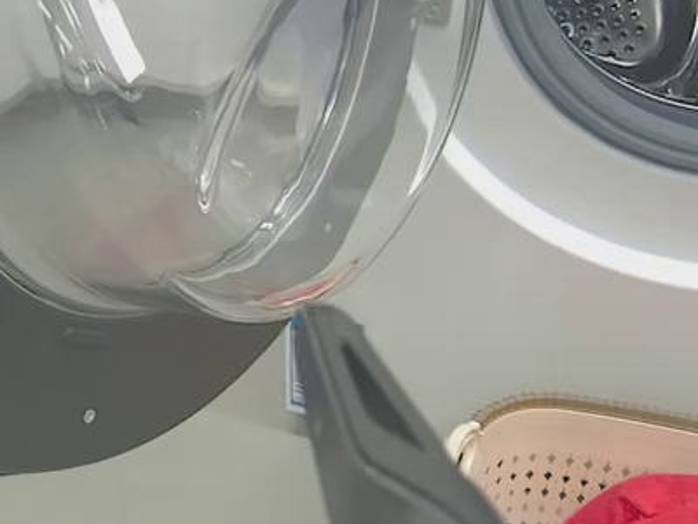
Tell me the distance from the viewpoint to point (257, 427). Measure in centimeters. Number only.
78.6

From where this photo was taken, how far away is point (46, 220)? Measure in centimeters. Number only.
30.4

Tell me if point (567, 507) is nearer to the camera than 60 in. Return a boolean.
True

